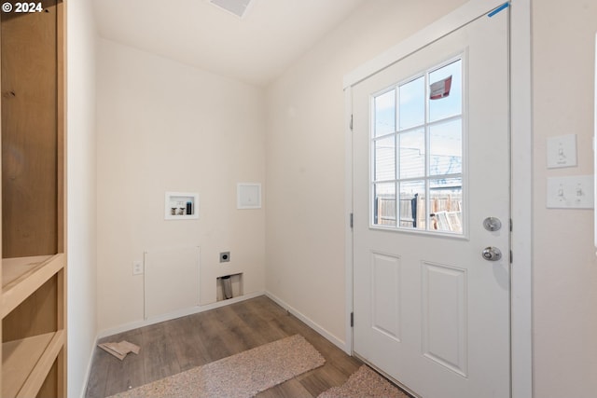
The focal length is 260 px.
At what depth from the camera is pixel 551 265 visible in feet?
3.46

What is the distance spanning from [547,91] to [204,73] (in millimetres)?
2775

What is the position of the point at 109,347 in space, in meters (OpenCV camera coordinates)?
(-1.45, 1.14, 2.02)

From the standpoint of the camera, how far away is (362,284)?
6.13 ft

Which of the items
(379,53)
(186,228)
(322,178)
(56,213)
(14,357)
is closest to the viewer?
(14,357)

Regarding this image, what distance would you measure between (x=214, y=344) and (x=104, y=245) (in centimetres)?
125

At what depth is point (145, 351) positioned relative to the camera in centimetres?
201

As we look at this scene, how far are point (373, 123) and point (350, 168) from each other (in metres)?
0.35

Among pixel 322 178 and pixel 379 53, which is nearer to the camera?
pixel 379 53

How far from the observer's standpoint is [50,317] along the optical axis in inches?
37.6

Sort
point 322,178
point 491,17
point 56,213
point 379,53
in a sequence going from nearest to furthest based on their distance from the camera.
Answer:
1. point 56,213
2. point 491,17
3. point 379,53
4. point 322,178

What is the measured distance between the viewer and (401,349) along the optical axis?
161cm

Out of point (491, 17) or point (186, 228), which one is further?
point (186, 228)

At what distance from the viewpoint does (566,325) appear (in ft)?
3.34

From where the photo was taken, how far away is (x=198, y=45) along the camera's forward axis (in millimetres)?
2346

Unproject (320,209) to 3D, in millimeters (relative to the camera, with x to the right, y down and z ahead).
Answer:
(188, 88, 2260)

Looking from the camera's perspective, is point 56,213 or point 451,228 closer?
point 56,213

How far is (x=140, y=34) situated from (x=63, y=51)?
1494 mm

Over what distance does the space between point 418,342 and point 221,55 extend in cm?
280

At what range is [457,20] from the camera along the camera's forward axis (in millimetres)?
1320

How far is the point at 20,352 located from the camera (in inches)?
32.3

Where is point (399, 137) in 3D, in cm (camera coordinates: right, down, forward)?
(63, -38, 163)

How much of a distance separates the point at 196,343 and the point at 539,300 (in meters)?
2.23
